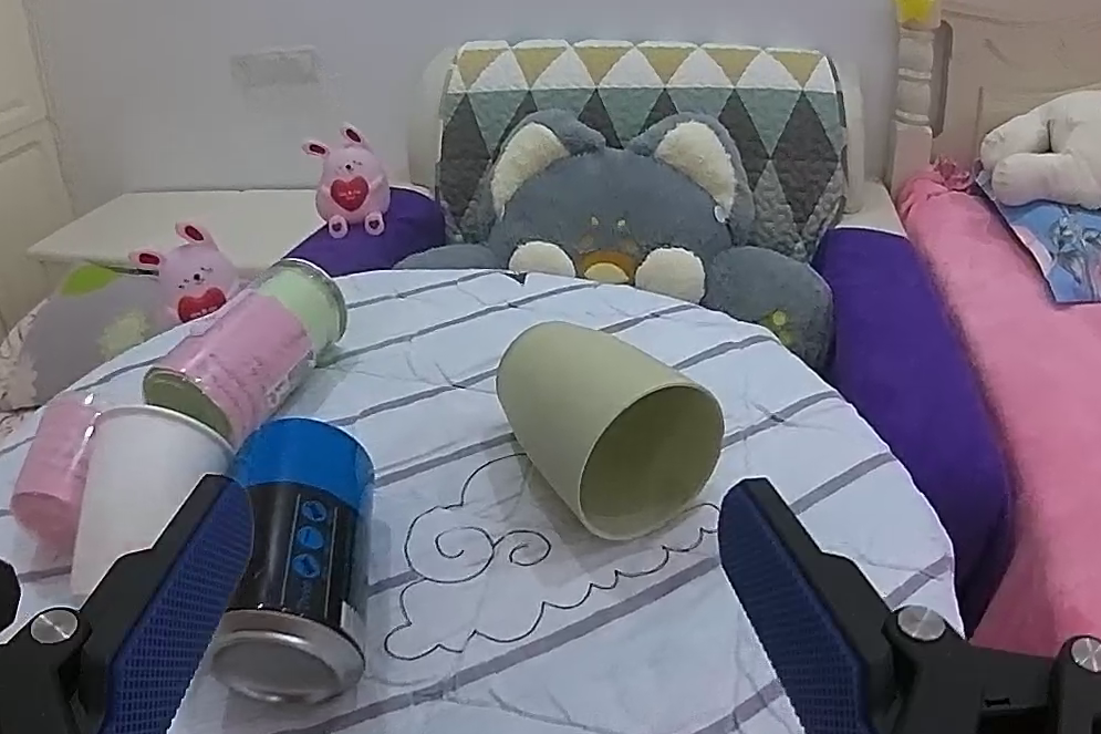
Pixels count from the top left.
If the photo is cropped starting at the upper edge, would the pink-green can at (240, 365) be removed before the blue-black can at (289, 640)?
yes
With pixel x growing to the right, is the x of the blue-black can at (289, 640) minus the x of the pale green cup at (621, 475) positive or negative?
negative
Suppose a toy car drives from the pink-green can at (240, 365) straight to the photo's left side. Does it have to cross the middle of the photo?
no
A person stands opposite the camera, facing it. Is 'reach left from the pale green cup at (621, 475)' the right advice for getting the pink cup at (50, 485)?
no
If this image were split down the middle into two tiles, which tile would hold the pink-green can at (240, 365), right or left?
left
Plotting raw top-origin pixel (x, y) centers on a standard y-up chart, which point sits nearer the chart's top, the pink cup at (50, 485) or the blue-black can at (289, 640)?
the blue-black can
